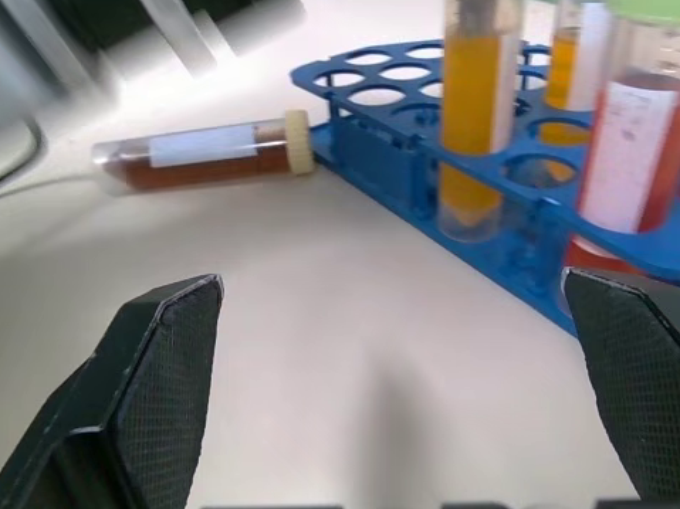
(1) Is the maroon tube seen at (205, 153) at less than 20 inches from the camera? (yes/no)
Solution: Yes
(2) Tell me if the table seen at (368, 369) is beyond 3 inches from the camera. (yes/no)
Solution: Yes
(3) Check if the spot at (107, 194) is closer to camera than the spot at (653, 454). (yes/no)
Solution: No
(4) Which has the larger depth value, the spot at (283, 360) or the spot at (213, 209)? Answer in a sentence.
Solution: Between the spot at (283, 360) and the spot at (213, 209), the more distant from the lens is the spot at (213, 209).
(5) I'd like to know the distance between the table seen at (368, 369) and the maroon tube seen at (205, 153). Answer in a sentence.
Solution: The vector from the table seen at (368, 369) to the maroon tube seen at (205, 153) has a length of 6 inches.
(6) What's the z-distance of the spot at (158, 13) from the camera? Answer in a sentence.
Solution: The spot at (158, 13) has a depth from the camera of 7 inches.
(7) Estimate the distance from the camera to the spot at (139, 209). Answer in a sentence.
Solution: The spot at (139, 209) is at a depth of 11 inches.
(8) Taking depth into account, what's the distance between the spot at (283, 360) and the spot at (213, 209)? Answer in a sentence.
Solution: The segment joining the spot at (283, 360) and the spot at (213, 209) has a length of 5 inches.
